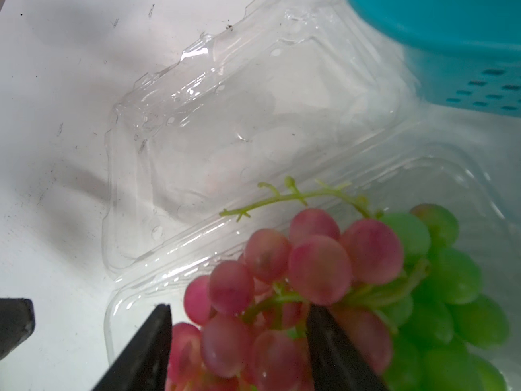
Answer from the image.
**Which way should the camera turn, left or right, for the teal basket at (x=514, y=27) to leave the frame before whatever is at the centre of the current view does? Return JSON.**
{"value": "left"}

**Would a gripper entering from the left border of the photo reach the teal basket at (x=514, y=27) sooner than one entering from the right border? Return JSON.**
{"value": "no"}

